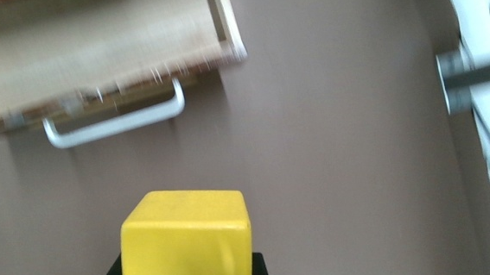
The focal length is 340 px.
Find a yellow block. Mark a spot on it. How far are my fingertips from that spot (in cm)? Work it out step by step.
Where the fingertips would meet: at (193, 271), depth ~ 16.4 cm
Yellow block: at (185, 239), depth ~ 13.1 cm
Ahead = object depth - fingertip depth = 13.1 - 16.4 = -3.3 cm
Right of the fingertips ~ -0.1 cm
Down from the fingertips ~ -2.5 cm
Straight-line distance = sqrt(ahead**2 + right**2 + down**2) = sqrt((-3.3)**2 + (-0.1)**2 + (-2.5)**2) = 4.1 cm
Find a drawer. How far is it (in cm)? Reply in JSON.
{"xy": [84, 48], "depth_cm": 41.6}
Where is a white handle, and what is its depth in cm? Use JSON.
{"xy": [166, 109], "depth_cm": 39.2}
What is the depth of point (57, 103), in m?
0.365
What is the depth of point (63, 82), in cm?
41.7
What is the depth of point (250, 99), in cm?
54.2
